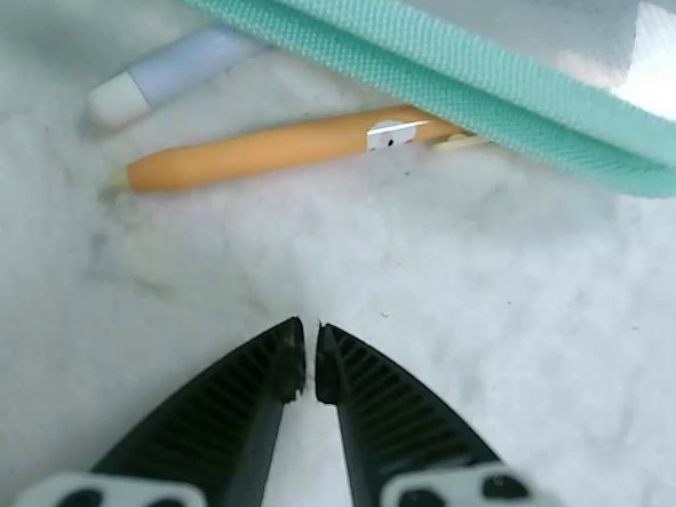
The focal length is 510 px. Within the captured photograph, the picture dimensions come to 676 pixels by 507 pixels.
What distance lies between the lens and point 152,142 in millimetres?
143

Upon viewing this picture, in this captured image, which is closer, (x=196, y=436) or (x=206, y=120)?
(x=196, y=436)

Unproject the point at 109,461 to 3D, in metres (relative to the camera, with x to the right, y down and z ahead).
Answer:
(-0.038, 0.034, 0.085)

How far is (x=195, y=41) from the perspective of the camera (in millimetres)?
139

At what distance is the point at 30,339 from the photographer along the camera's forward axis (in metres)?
0.136

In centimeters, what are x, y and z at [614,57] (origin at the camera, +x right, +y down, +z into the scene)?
(8.3, -5.9, 15.6)

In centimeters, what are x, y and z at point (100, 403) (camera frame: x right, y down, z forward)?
(-6.2, 3.9, 13.5)

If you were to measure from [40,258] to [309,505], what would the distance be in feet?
0.318

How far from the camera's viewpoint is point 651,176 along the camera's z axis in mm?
135

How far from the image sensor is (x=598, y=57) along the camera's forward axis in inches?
6.14

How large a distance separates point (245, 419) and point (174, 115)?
3.55 inches

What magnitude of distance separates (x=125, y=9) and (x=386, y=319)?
4.52 inches

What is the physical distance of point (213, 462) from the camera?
0.278 ft

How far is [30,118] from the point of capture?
0.142 meters

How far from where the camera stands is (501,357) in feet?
0.476

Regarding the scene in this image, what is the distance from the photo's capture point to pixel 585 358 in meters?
0.146

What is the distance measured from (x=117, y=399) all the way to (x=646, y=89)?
0.575 feet

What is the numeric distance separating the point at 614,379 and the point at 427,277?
6.0 centimetres

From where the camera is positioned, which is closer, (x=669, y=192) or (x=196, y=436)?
(x=196, y=436)

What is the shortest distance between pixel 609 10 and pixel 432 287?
10.2 centimetres

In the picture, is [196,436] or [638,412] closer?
[196,436]
